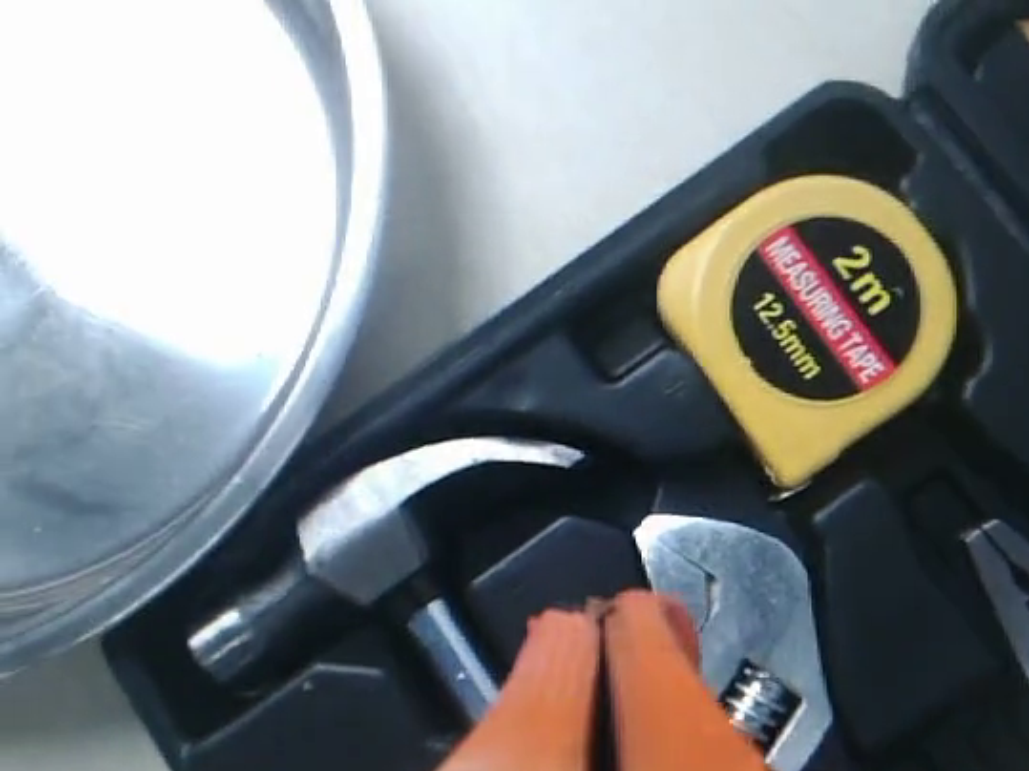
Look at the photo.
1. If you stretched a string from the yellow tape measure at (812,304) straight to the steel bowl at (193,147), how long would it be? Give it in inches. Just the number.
6.5
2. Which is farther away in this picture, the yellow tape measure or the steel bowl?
steel bowl
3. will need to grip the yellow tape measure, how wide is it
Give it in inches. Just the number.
2.2
